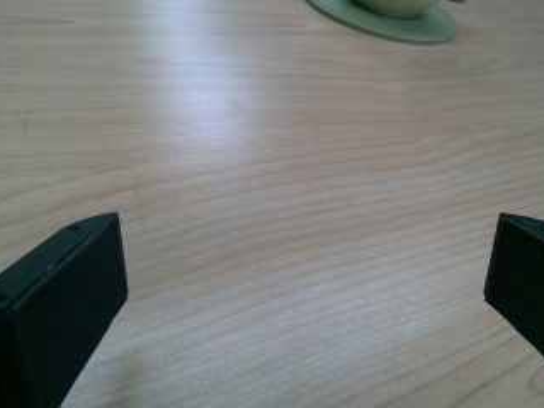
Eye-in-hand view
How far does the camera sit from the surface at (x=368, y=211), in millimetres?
172 millimetres

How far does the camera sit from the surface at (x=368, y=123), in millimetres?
222 millimetres

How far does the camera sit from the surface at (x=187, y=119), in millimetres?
193 millimetres

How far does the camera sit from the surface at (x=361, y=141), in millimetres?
208 millimetres

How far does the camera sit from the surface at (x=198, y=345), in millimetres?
117 millimetres

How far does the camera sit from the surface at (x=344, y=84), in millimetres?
250 millimetres

